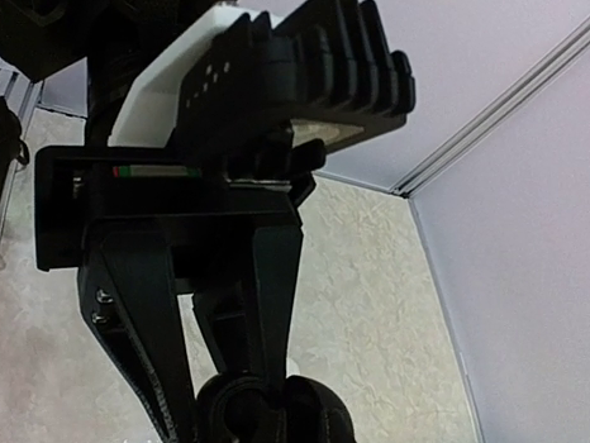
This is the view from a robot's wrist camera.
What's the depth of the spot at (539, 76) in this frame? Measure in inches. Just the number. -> 25.6
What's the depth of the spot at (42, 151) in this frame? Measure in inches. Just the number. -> 4.4
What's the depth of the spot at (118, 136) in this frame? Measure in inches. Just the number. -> 4.9
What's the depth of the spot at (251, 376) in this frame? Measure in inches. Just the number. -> 4.5
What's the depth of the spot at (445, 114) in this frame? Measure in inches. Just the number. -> 29.1
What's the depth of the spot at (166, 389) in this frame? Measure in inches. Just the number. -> 4.3
